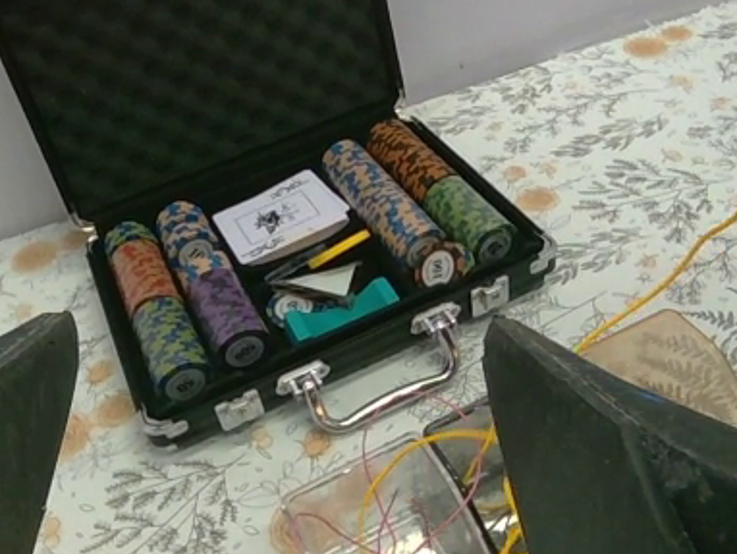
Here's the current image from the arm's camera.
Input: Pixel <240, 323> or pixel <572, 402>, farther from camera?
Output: pixel <240, 323>
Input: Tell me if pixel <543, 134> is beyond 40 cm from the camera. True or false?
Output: True
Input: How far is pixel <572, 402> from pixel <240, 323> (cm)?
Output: 39.5
